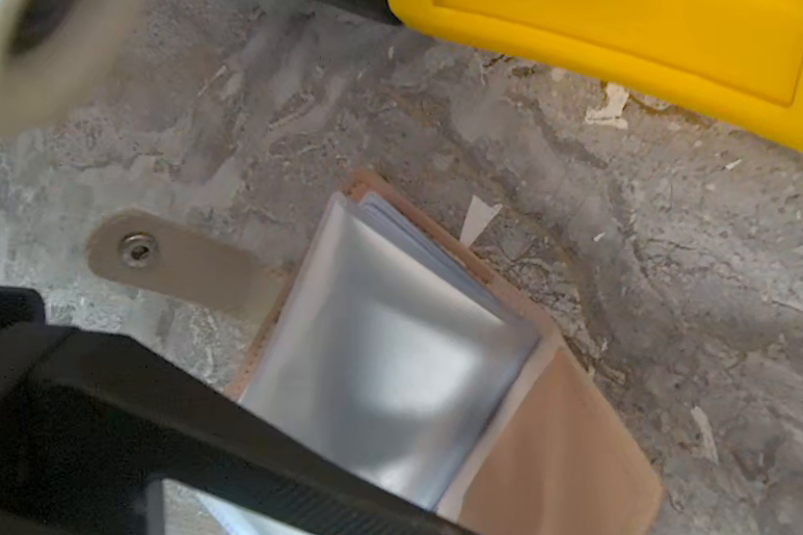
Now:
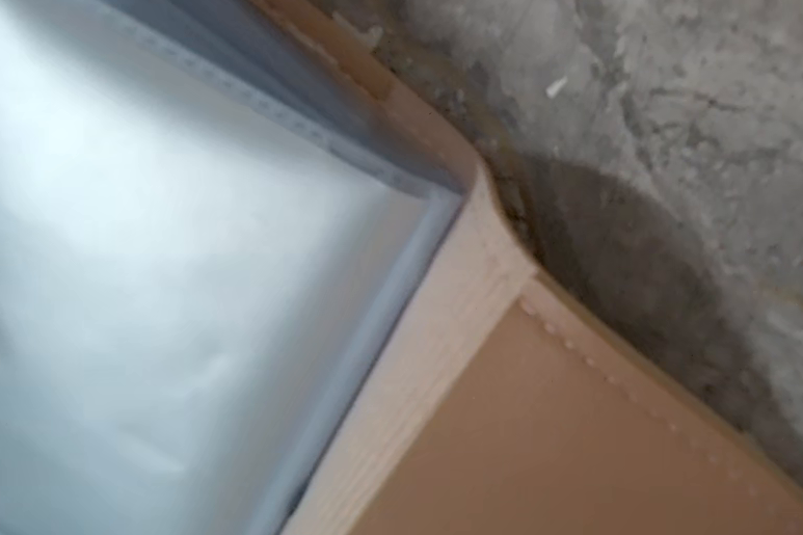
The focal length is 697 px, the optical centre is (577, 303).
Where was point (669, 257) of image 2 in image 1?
[656, 319]
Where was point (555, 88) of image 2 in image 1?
[598, 237]
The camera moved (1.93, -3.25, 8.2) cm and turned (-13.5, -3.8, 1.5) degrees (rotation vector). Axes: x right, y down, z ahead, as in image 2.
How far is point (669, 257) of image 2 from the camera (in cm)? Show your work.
Same point in image 1: (656, 319)
Lens distortion: small
Corrected for the turn = (656, 319) rotated by (13.5, 3.8, -1.5) degrees = (704, 149)
Parallax in y = 149 - 257 = -108 px
Pixels from centre = 149 - 303 = -154 px
Depth = (focal length * move down - pixels from centre * move ahead) / parallax = (697 * (-3.25) - (-154) * 8.2) / (-108) = (-2265.25 - (-1262.8)) / (-108) = -1002.45 / (-108) = 9.3 cm
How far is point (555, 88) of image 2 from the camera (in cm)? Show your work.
Same point in image 1: (598, 237)
Lens distortion: small, but non-square pixels can throw off triangulation
Estimated depth: about 9.3 cm
